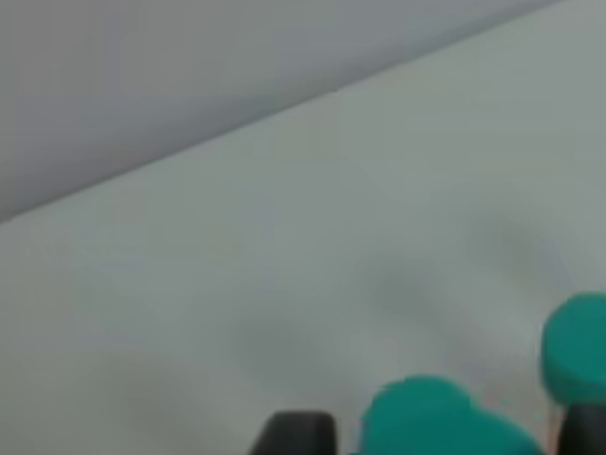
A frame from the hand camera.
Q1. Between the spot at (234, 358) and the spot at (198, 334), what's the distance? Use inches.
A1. 0.6 in or so.

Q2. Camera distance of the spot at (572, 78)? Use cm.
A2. It's about 42.3 cm away.

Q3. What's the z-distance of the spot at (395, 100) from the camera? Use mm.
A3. 422 mm or so.

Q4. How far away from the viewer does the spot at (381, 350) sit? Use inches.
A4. Approximately 14.0 in.

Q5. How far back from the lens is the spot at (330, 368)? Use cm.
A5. It's roughly 35.4 cm from the lens.

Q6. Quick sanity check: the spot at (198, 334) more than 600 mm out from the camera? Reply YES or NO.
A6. NO

